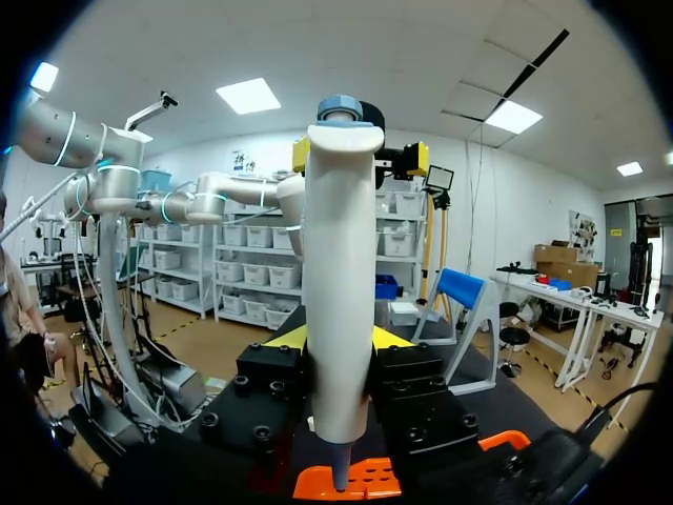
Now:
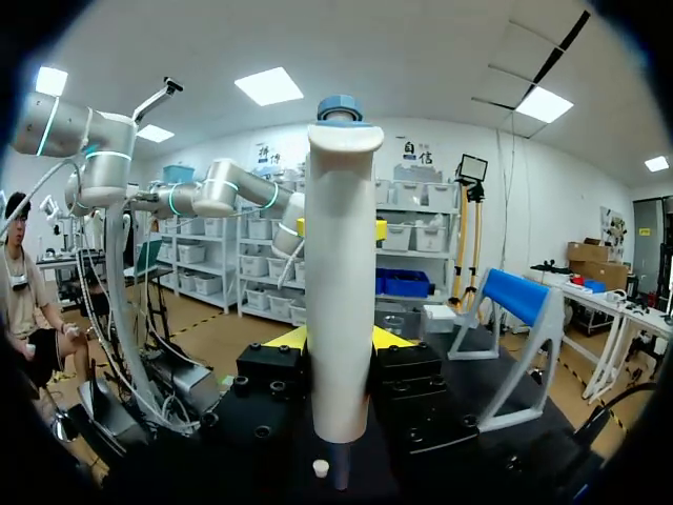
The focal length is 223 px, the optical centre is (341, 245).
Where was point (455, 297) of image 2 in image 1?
[423, 298]
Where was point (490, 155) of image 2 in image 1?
[458, 164]
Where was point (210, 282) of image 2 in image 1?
[187, 288]
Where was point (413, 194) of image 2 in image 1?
[382, 202]
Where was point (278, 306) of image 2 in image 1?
[253, 310]
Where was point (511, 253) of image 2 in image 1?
[477, 256]
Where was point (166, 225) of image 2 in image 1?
[143, 231]
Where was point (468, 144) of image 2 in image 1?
[437, 154]
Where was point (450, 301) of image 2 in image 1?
[418, 302]
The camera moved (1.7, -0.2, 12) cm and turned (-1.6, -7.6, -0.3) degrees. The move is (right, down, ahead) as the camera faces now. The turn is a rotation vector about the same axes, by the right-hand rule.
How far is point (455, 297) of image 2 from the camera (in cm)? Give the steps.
Same point in image 1: (423, 298)
Lens distortion: too large to triangulate
Depth ≈ 180.2 cm
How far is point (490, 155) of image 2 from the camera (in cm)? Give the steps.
Same point in image 1: (458, 164)
Lens distortion: too large to triangulate
Depth ≈ 221.7 cm
